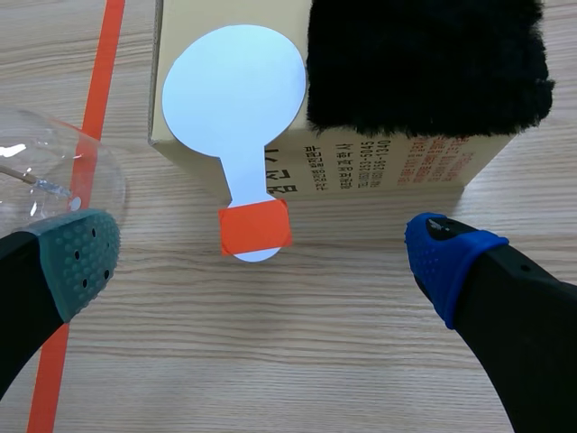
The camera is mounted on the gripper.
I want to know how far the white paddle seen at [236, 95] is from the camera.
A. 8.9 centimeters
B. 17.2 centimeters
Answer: B
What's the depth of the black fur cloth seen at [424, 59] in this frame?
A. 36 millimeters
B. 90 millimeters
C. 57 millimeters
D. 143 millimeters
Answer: D
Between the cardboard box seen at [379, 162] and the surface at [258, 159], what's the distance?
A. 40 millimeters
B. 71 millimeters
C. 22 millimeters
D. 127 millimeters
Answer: B
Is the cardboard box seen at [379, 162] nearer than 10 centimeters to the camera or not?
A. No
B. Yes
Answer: A
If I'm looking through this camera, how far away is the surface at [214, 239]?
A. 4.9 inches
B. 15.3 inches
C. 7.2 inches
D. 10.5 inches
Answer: D
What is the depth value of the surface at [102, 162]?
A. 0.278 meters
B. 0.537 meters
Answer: A
